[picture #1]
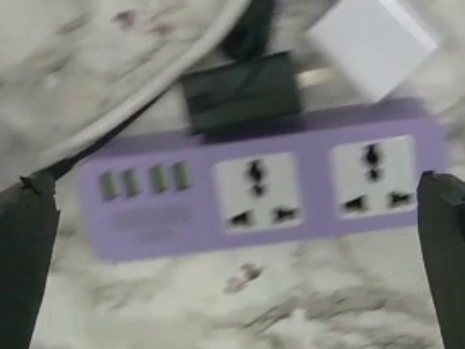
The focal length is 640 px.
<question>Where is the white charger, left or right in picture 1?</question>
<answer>Right.</answer>
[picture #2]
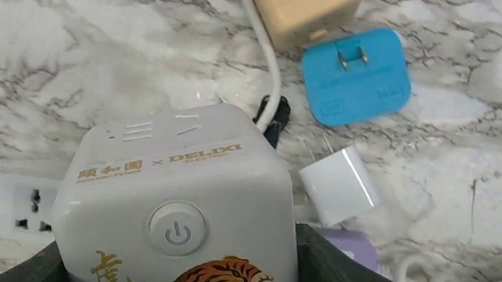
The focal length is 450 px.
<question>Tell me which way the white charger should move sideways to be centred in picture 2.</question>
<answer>Right.</answer>
